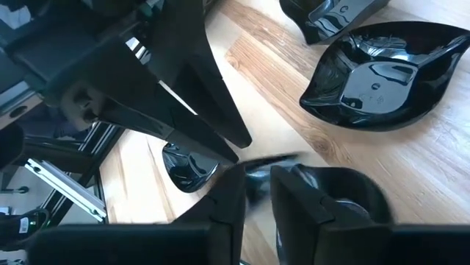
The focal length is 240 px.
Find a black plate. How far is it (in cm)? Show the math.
Pixel: (385, 67)
Edge pixels: (356, 129), (410, 21)
Span in the image = √((410 - 356)² + (129 - 21)²) = 121 px
Physical span ≈ 7.9 cm
Distance = focal length · physical span / span in the image = 240 · 7.9 / 121 = 15.7 cm
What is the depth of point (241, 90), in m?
0.272
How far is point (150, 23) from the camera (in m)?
0.116
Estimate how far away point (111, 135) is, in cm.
41.7
